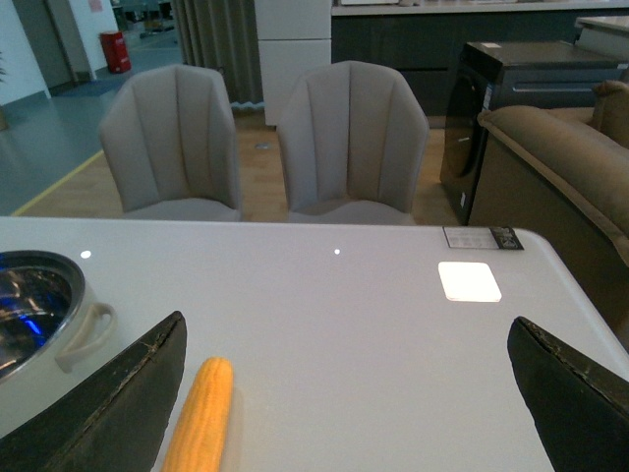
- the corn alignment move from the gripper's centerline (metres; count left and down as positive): (0.120, 0.276)
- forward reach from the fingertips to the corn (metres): 0.168
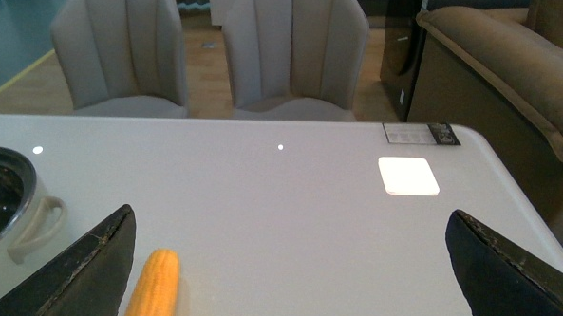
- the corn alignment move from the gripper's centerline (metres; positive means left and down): (0.123, 0.274)
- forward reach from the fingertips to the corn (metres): 0.172
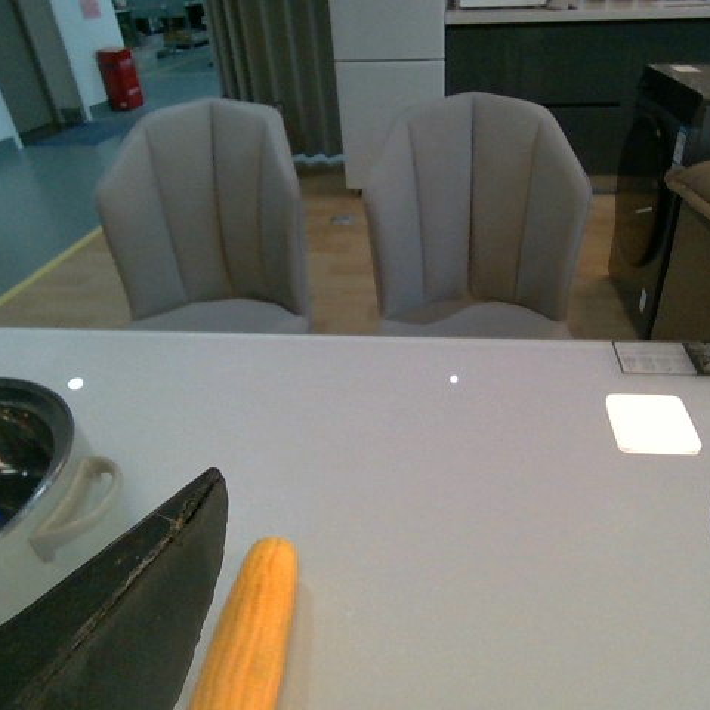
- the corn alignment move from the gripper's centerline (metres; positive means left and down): (0.121, 0.275)
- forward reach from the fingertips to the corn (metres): 0.173
